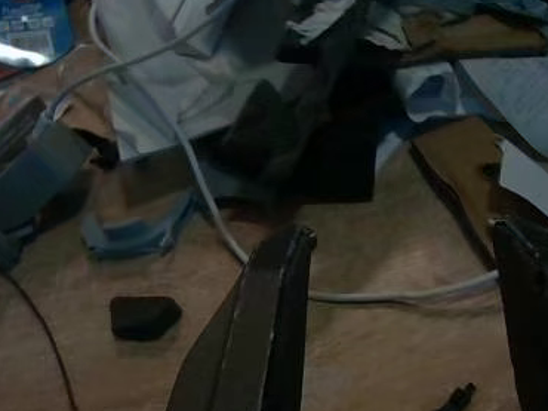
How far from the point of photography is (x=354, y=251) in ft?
0.96

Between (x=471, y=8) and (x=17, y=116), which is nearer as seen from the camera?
(x=471, y=8)

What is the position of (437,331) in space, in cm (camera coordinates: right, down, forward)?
(6.7, 5.1, 24.9)

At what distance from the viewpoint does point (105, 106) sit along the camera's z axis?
1.438 ft

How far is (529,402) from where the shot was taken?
0.09 m

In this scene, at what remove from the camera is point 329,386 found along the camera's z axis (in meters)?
0.25

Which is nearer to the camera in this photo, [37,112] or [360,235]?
[360,235]

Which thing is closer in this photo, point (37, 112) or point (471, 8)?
point (471, 8)

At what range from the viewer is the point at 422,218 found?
293 mm

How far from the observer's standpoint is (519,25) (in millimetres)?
350

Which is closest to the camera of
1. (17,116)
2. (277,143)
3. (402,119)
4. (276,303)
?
(276,303)

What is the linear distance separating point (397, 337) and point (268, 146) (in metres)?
0.10

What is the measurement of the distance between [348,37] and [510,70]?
0.294 feet

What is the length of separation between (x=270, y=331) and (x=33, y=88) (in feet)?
1.64

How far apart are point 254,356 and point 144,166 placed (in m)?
0.32

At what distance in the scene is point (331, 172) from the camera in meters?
0.31

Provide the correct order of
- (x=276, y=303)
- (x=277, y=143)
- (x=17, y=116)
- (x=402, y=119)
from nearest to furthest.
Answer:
1. (x=276, y=303)
2. (x=277, y=143)
3. (x=402, y=119)
4. (x=17, y=116)

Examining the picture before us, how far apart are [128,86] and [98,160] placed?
0.07m

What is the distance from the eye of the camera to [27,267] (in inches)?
13.94

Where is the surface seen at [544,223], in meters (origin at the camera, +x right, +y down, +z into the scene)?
(0.117, 0.008, 0.257)

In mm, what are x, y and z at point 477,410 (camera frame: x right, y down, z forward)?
(74, 74, 222)

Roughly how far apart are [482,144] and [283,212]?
0.11 metres

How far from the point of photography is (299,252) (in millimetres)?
100
